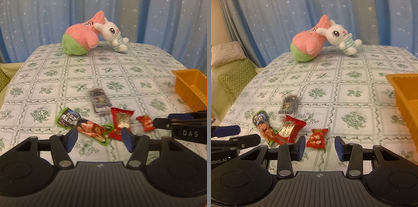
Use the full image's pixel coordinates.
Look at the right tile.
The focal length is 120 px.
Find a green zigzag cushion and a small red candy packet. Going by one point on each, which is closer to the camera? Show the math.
Green zigzag cushion: at (235, 78), depth ~ 91.7 cm
Small red candy packet: at (317, 138), depth ~ 20.2 cm
Compare the depths: 20.2 < 91.7
Closer: small red candy packet
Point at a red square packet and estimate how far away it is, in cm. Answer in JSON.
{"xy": [289, 130], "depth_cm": 21.3}
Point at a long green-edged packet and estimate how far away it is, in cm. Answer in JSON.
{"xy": [265, 125], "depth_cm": 23.7}
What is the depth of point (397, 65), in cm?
35.6
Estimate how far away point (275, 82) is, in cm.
40.5
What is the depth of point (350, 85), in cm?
31.1
